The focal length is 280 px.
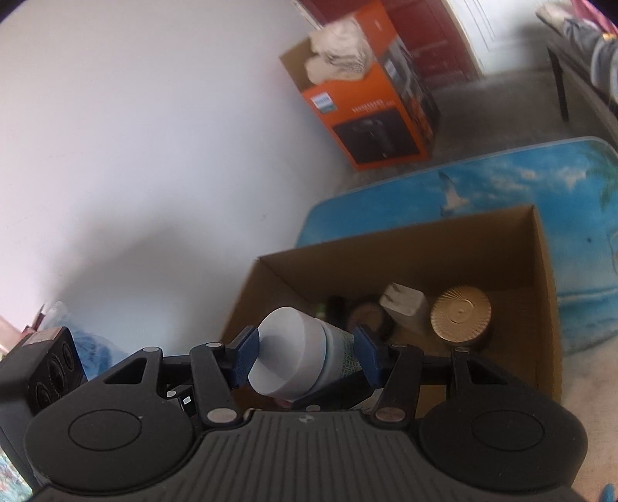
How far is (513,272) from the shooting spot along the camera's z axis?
212 mm

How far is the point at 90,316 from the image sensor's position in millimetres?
604

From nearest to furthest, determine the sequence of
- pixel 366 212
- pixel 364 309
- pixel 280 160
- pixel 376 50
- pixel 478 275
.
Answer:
pixel 478 275 < pixel 364 309 < pixel 366 212 < pixel 376 50 < pixel 280 160

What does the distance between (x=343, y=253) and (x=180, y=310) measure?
697 mm

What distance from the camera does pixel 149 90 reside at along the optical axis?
716 millimetres

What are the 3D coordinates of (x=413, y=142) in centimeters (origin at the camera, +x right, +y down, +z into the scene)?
(45.4, -51.3, 109.6)

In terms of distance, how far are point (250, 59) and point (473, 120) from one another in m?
1.066

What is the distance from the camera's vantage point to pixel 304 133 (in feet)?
4.063

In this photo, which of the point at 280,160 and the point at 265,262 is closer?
the point at 265,262

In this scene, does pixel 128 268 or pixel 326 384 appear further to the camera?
pixel 128 268

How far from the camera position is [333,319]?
0.339m

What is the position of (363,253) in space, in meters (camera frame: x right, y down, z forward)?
(0.053, -0.009, 0.269)

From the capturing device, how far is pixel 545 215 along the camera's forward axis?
24.4 cm

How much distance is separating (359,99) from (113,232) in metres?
1.008

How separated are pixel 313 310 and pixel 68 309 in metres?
0.656

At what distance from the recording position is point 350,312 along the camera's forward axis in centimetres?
33.1

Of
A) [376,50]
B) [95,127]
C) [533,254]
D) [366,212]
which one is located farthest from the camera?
[376,50]

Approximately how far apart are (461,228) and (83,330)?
2.207ft

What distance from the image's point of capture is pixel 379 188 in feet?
1.532

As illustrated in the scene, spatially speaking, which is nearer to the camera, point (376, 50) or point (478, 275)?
point (478, 275)

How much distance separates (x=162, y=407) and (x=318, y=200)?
1.275m

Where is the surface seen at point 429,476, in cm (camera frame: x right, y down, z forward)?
(2.2, 3.9, 3.9)

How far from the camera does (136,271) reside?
0.714 metres
